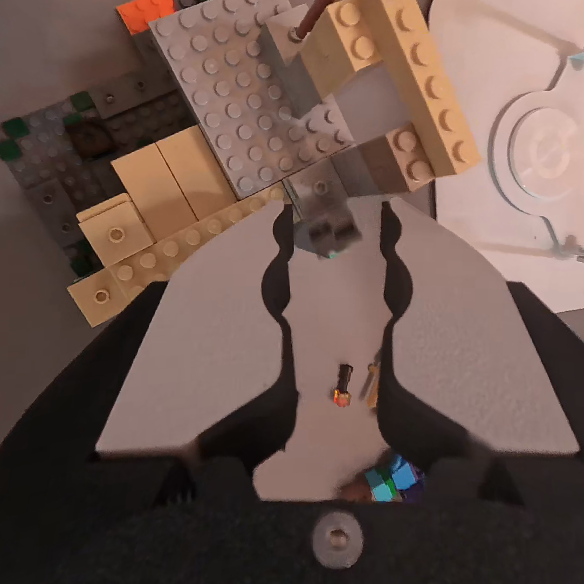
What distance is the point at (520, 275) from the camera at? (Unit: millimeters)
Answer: About 289 millimeters.
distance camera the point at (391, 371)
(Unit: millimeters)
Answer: About 75 millimeters.
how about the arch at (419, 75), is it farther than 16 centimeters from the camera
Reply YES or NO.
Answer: NO.
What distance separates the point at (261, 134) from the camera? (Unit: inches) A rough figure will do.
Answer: About 6 inches.
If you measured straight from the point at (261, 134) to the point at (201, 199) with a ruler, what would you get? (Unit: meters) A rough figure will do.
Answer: About 0.03 meters.
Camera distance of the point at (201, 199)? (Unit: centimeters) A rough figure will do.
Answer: About 16 centimeters.
